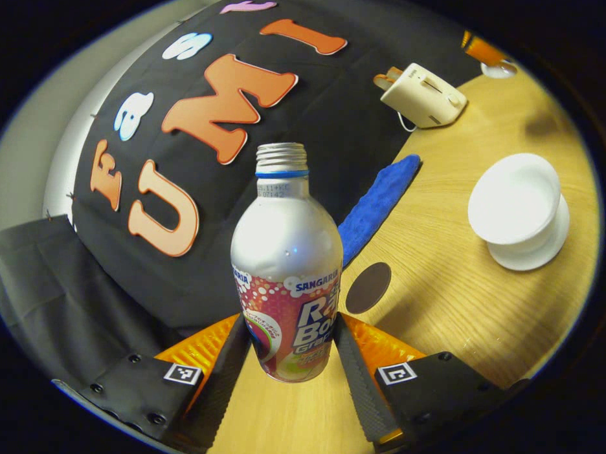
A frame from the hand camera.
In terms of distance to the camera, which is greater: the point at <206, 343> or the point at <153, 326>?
the point at <153, 326>
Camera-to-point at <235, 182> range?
52.0 centimetres
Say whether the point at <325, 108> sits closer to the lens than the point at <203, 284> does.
yes
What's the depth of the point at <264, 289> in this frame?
8.7 centimetres
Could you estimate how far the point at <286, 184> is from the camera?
8.9 centimetres
